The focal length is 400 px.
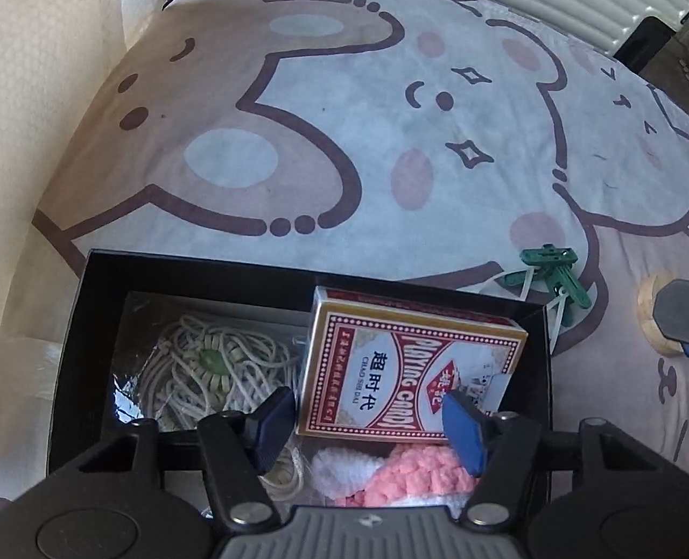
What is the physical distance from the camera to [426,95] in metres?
0.284

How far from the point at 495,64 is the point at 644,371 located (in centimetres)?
29.2

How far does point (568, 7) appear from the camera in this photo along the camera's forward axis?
336 mm

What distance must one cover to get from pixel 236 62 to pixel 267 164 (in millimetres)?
110

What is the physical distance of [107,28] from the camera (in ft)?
0.763

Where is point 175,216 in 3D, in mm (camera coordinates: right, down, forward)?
(-98, -38, 221)

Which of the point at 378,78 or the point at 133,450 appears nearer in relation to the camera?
the point at 133,450

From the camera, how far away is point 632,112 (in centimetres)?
34.7

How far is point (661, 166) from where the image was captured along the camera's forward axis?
1.058 ft

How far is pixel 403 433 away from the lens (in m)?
0.150

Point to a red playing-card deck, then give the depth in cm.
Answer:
(408, 368), 14.4 cm

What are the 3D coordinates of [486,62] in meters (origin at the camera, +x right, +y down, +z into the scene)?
(0.125, -0.202, 0.318)

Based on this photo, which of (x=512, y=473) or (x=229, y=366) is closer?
(x=512, y=473)

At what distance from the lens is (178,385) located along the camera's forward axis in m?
0.170

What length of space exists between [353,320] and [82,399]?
0.119 m

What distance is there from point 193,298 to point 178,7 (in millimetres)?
309

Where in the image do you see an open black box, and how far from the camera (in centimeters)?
(317, 277), 15.6 centimeters

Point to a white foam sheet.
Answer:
[5, 99]

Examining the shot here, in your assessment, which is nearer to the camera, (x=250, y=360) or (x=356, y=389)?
(x=356, y=389)

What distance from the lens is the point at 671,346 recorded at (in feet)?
0.733
